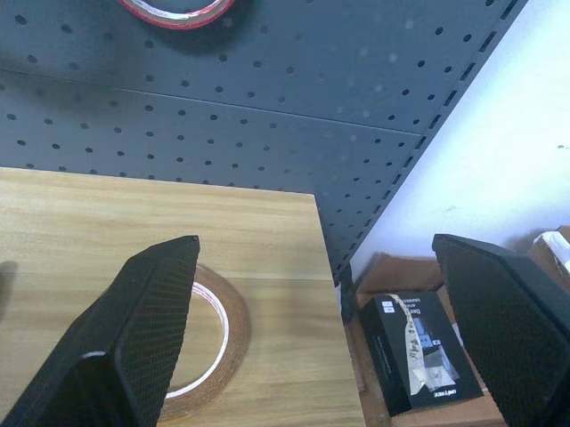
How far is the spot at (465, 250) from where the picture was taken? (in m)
Around 0.088 m.
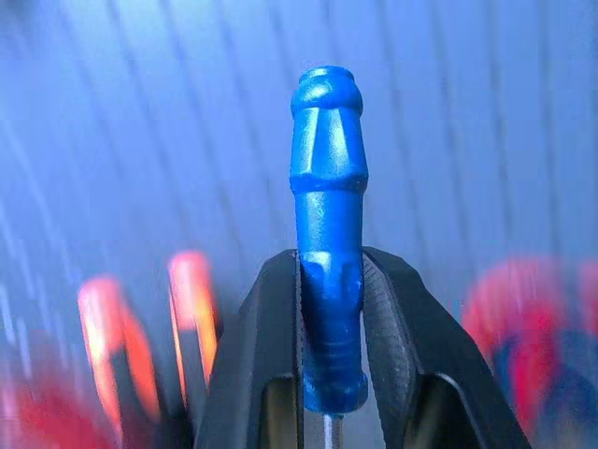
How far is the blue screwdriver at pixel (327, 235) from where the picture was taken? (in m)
Around 0.091 m.
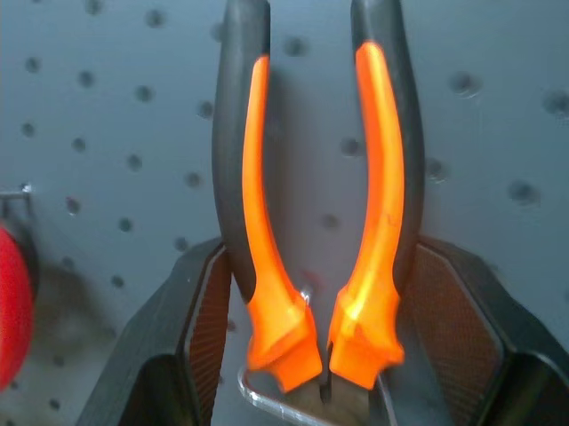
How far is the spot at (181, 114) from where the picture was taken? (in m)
Around 0.112 m.
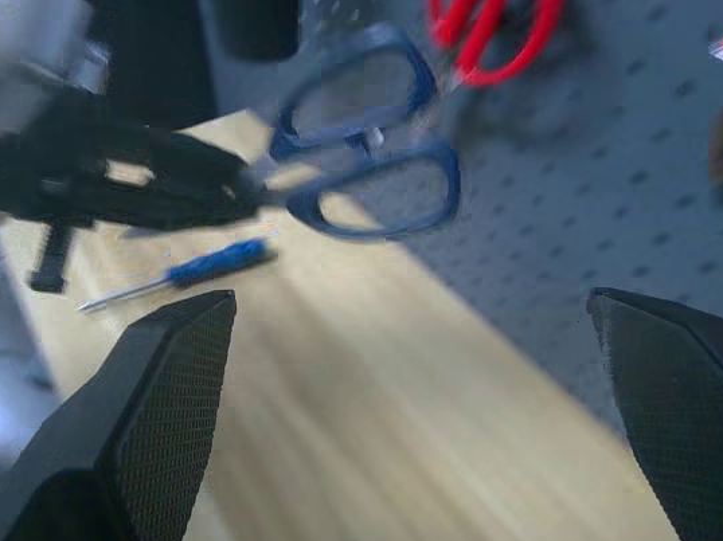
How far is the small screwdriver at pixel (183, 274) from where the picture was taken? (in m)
Around 0.430 m.
